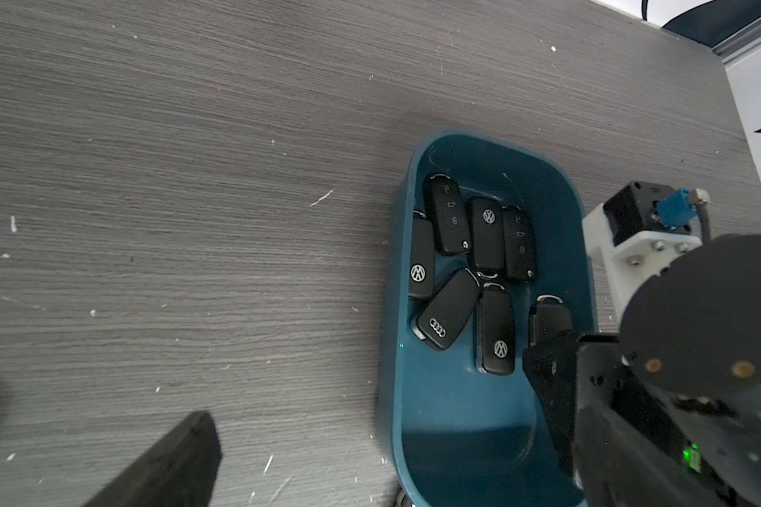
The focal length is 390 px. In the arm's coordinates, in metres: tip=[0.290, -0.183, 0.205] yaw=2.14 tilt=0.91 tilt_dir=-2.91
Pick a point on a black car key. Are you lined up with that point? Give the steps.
Black car key: pixel (438, 325)
Where the gripper would land, going straight down: (278, 399)
Gap right in the image ≈ 0.109 m
Gap up in the image ≈ 0.046 m
Image right, in the arm's axes = (cos(yaw), sin(yaw)) = (cos(2.14), sin(2.14)) = (-0.539, 0.842)
Image up, in the arm's axes = (-sin(yaw), cos(yaw)) = (-0.842, -0.539)
Move = gap right × image right + gap up × image up = 0.109 × (-0.539, 0.842) + 0.046 × (-0.842, -0.539) = (-0.097, 0.067) m
Goal = tip + move = (0.290, -0.183) + (-0.097, 0.067) = (0.193, -0.116) m
Length of the move = √((-0.097)² + 0.067²) = 0.118 m
Lined up (within 0.02 m)? 0.118 ≥ 0.02, so no
